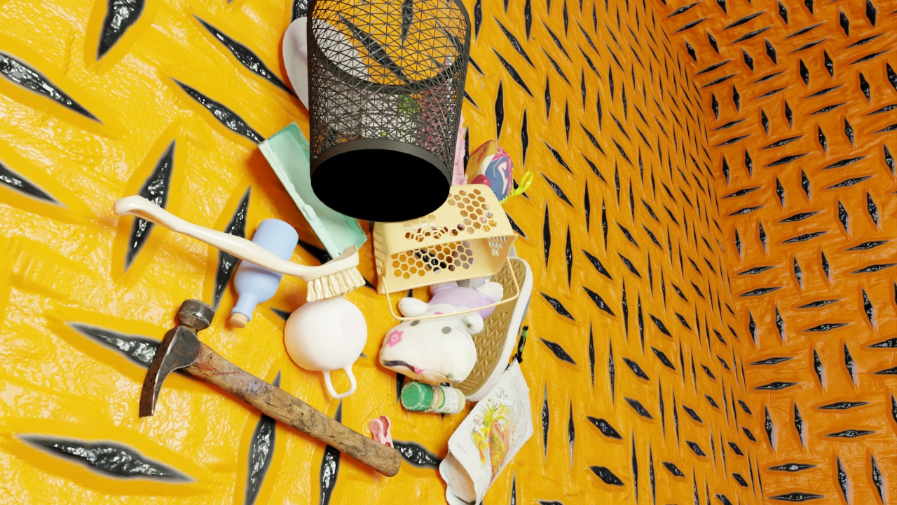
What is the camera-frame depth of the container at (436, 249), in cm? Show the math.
Opposite edges: (372, 236), (517, 236)
Real size across the line of sight ≈ 19.8 cm
Size in the image = 517 - 372 = 145 px
Focal length ≈ 640 px
Depth = focal length × real size / size in the image = 640 × 19.8 / 145 = 87.4 cm
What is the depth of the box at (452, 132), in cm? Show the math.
Opposite edges: (445, 63), (442, 202)
Real size across the line of sight ≈ 21.8 cm
Size in the image = √((445 - 442)² + (202 - 63)²) = 139 px
Depth = focal length × real size / size in the image = 640 × 21.8 / 139 = 100.4 cm
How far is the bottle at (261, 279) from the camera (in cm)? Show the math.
Opposite edges: (283, 220), (236, 326)
Real size across the line of sight ≈ 12.9 cm
Size in the image = √((283 - 236)² + (326 - 220)²) = 116 px
Depth = focal length × real size / size in the image = 640 × 12.9 / 116 = 71.2 cm
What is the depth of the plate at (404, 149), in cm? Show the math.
Opposite edges: (390, 93), (412, 218)
Real size across the line of sight ≈ 19.8 cm
Size in the image = √((412 - 390)² + (218 - 93)²) = 127 px
Depth = focal length × real size / size in the image = 640 × 19.8 / 127 = 99.8 cm
